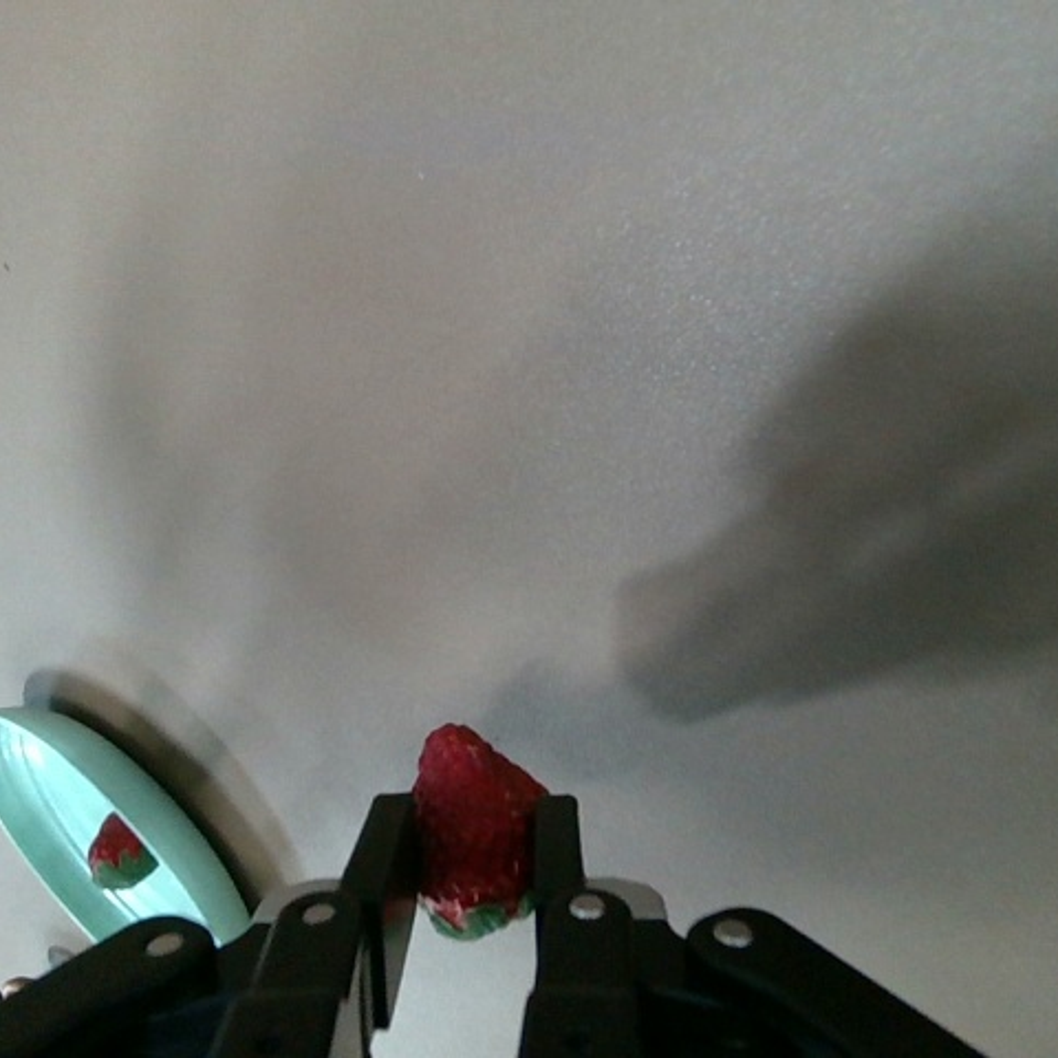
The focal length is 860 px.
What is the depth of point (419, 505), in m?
0.206
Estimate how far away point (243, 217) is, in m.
0.193
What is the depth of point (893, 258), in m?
0.127
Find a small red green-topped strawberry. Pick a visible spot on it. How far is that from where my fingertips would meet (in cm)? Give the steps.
Where the fingertips would meet: at (476, 842), depth ≈ 16.4 cm
Small red green-topped strawberry: at (117, 858), depth ≈ 35.5 cm
Ahead = object depth − fingertip depth = 35.5 − 16.4 = 19.1 cm
Right of the fingertips ≈ -16.3 cm
Down from the fingertips ≈ 7.7 cm
Straight-line distance = √(ahead² + right² + down²) = √(19.1² + (-16.3)² + 7.7²) = 26.3 cm
